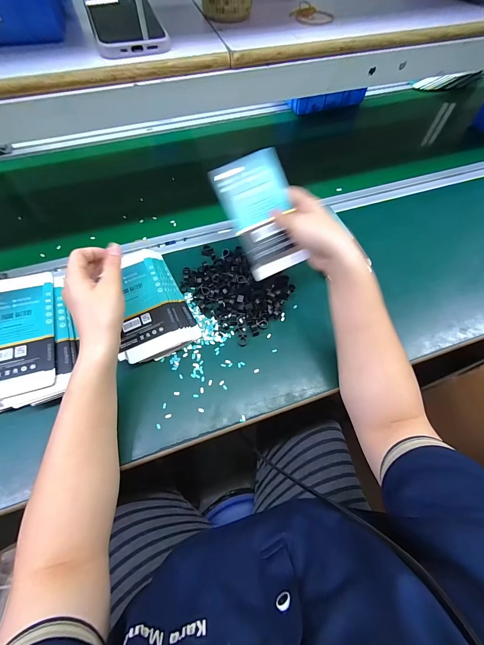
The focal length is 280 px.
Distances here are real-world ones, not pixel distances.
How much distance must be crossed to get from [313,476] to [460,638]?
1.206 feet

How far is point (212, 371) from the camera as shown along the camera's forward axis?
1.282 feet

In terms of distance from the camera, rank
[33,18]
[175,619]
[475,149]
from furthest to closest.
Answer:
1. [475,149]
2. [33,18]
3. [175,619]

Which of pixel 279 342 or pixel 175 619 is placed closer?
pixel 175 619

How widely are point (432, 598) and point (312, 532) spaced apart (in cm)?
11.2

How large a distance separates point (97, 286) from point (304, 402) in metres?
0.290

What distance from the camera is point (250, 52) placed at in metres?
0.317

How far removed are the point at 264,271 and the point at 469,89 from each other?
0.905 meters

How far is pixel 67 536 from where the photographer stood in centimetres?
26.4

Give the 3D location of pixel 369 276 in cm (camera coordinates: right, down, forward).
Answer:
(14.3, -5.2, 31.9)

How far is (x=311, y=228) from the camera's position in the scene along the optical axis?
336 millimetres

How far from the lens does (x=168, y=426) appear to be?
360 mm

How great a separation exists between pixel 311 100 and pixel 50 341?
2.395 feet

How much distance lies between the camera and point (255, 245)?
38.1 centimetres

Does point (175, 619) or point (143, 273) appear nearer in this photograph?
point (175, 619)

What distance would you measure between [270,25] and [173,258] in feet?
1.070

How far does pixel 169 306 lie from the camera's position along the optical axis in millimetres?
409

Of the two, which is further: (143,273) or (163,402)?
(143,273)

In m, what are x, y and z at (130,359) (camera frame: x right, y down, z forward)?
(-0.148, 0.049, 0.378)

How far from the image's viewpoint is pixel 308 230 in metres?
0.337

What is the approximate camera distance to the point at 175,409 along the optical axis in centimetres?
36.8

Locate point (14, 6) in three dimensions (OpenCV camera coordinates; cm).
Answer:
(-22.5, -31.3, 28.1)

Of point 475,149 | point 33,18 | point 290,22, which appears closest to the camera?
point 33,18
